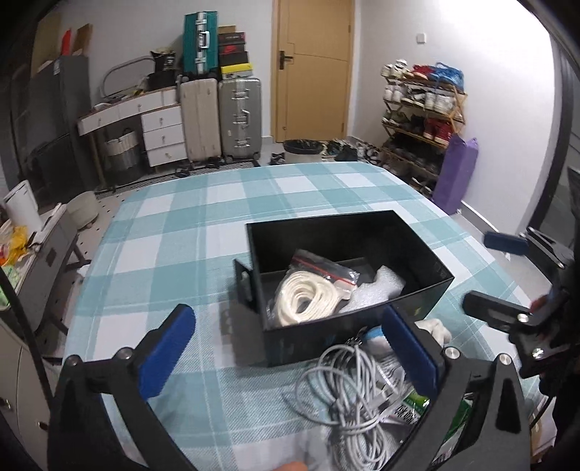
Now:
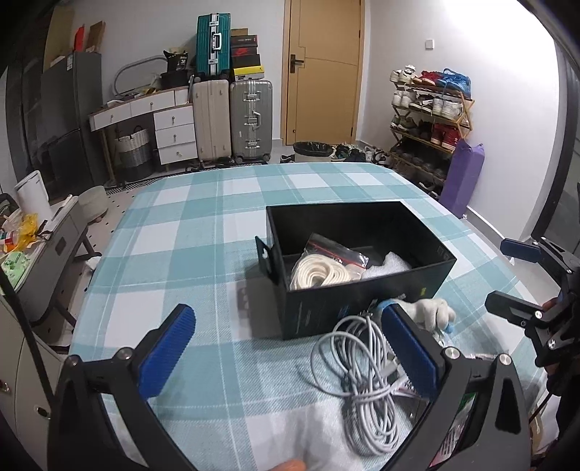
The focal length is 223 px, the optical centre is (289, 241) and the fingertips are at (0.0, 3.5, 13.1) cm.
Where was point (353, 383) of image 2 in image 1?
[340, 412]
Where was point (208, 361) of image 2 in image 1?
[193, 388]
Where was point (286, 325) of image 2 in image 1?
[269, 356]
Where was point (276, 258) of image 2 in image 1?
[256, 284]
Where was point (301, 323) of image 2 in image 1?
[285, 353]
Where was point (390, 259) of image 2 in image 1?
[382, 275]
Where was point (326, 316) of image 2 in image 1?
[312, 343]
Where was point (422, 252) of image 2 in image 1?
[417, 267]
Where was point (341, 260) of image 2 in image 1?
[329, 276]
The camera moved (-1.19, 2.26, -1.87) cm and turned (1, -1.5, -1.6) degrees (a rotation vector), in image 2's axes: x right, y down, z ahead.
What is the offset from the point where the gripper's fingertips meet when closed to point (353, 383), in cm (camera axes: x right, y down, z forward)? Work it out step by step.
Same point in image 1: (340, 412)
Lens distortion: too large to triangulate
Estimated depth ≈ 14.8 cm
Right of the camera ≈ 5.2 cm
Down from the camera ≈ 11.5 cm
From the fingertips = (right, down, depth) - fingertips = (5.2, 11.5, 14.8) - (0.0, 3.5, 13.1) = (5.2, 8.0, 1.7) cm
If I closed now, would that point be between the fingertips? no
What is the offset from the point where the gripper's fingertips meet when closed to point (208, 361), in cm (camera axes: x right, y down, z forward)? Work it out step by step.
Same point in image 1: (193, 388)
Lens distortion: too large to triangulate
Estimated depth ≈ 16.9 cm
Right of the camera ≈ -7.2 cm
Down from the camera ≈ 10.7 cm
From the fingertips = (right, down, depth) - fingertips = (-7.2, 10.7, 16.9) - (0.0, 3.5, 13.1) = (-7.2, 7.2, 3.8) cm
If I closed now, would that point be between the fingertips? no
